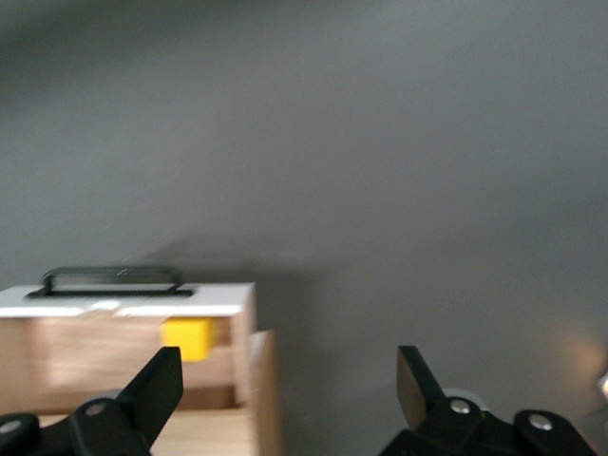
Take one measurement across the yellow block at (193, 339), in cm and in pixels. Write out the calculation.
True span ≈ 6.0 cm
Endpoints: (162, 339), (212, 339)
Span in pixels = 212 - 162 = 50 px
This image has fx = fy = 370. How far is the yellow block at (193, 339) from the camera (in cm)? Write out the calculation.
Depth = focal length · true span / span in pixels = 370 · 6.0 / 50 = 44.4 cm
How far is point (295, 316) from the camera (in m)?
0.613
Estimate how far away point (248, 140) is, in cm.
55.5
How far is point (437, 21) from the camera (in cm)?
52.3
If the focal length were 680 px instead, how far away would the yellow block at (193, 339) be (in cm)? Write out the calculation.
Depth = focal length · true span / span in pixels = 680 · 6.0 / 50 = 81.6 cm
